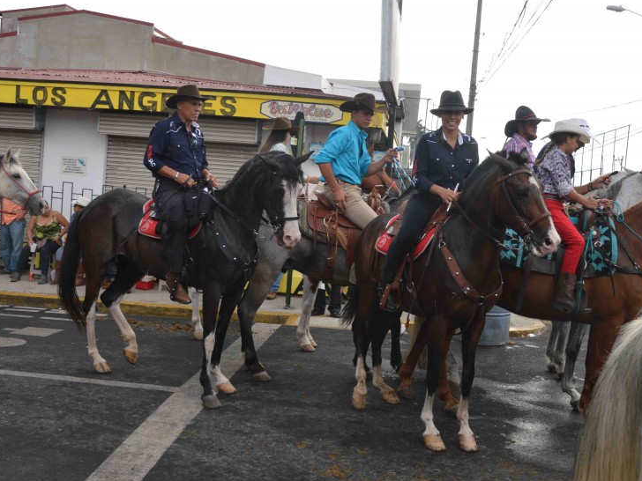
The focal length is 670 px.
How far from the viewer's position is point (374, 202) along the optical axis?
7.95m

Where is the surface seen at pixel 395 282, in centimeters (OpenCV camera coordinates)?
(65, 37, 587)

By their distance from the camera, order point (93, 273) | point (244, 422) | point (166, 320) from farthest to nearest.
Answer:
point (166, 320) → point (93, 273) → point (244, 422)

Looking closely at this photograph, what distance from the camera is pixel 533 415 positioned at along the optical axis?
20.6ft

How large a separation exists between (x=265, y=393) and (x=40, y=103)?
10.4 meters

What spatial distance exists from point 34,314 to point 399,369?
6.00 metres

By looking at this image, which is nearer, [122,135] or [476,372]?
[476,372]

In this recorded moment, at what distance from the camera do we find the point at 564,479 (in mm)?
4798

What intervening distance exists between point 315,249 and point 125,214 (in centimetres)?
210

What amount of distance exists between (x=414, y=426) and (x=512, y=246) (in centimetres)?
186

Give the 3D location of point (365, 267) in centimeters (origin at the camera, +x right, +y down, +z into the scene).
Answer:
(44, 26, 655)

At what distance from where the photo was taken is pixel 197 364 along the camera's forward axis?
7.61 meters

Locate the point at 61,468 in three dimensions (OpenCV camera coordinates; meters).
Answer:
(-1.72, 1.51, 4.60)

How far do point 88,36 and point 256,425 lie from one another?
2059 centimetres

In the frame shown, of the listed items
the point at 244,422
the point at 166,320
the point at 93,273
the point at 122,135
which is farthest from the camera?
the point at 122,135

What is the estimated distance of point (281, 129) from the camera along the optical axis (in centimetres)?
896

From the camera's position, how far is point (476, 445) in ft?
17.4

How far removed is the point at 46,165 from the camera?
49.0 feet

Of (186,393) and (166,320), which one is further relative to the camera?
(166,320)

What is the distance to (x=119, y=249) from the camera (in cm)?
718

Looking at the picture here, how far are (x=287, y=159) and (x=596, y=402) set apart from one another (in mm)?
3890

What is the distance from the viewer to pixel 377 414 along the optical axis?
239 inches

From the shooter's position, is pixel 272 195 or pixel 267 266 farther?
pixel 267 266
